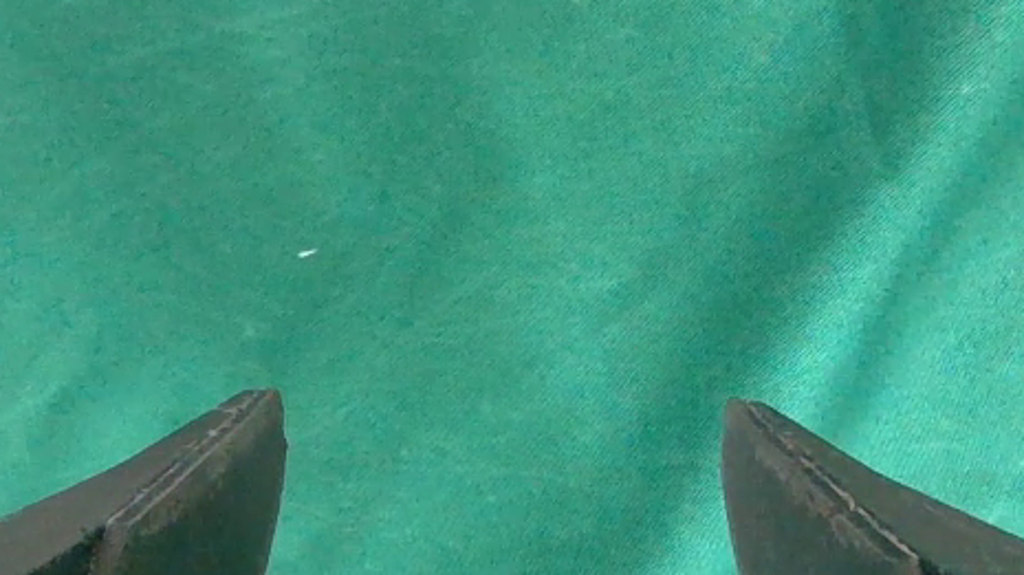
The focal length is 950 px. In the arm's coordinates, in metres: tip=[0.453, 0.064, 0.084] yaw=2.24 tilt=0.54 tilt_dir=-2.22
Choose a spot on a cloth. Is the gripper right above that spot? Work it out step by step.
Cloth: at (525, 106)
Going straight down, the gripper lands at: (546, 278)
Error right in the image ≈ -0.004 m
Error up in the image ≈ 0.038 m
Image right, in the arm's axes = (cos(yaw), sin(yaw)) = (cos(2.24), sin(2.24)) = (-0.620, 0.784)
Image up, in the arm's axes = (-sin(yaw), cos(yaw)) = (-0.784, -0.620)
Move = error right · image right + error up · image up = -0.004 · (-0.620, 0.784) + 0.038 · (-0.784, -0.620) = (-0.027, -0.027) m
Goal = tip + move = (0.453, 0.064) + (-0.027, -0.027) = (0.426, 0.037) m
Length of the move = √((-0.027)² + (-0.027)²) = 0.038 m
Lined up (within 0.02 m)? 0.038 ≥ 0.02, so no
